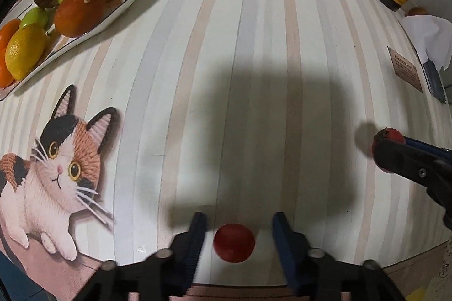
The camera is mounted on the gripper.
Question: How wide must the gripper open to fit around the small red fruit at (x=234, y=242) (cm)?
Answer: The physical width of the small red fruit at (x=234, y=242) comes out to 2.6 cm.

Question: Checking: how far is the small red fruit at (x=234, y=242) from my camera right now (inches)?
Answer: From where the picture was taken, the small red fruit at (x=234, y=242) is about 4.3 in away.

